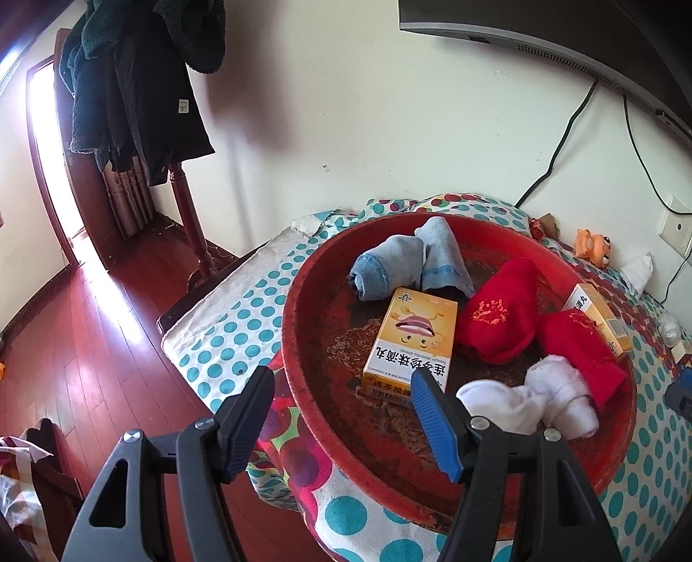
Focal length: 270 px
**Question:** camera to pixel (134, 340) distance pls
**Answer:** Approximately 0.954 m.

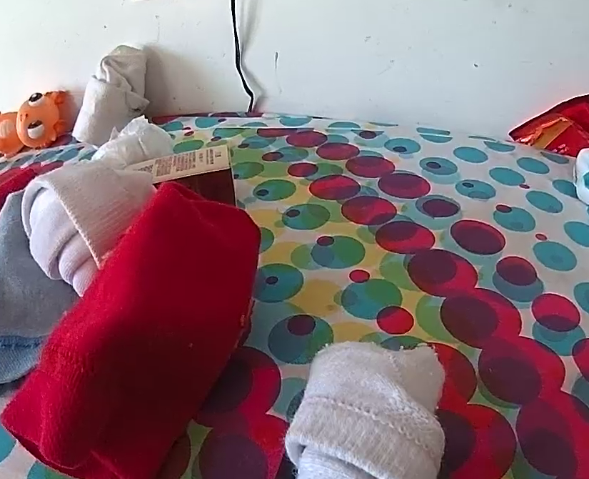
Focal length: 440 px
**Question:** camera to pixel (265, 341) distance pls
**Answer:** Approximately 0.164 m.

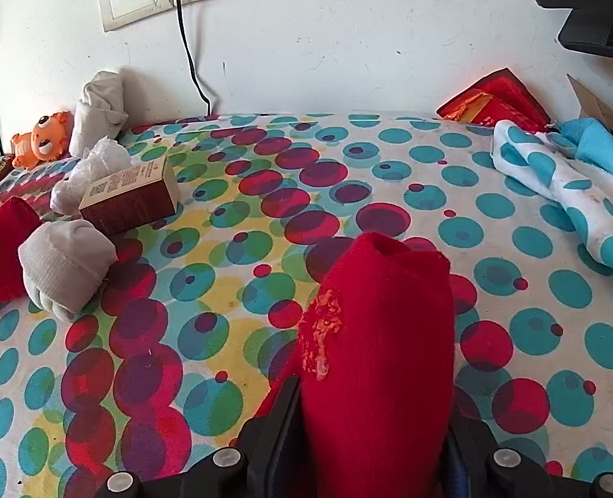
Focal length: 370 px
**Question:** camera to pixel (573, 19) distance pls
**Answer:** Approximately 0.171 m.

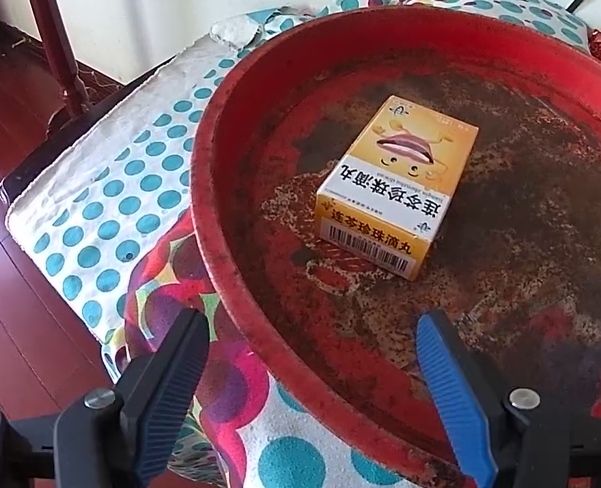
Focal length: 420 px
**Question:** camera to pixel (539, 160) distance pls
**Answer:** Approximately 0.230 m.

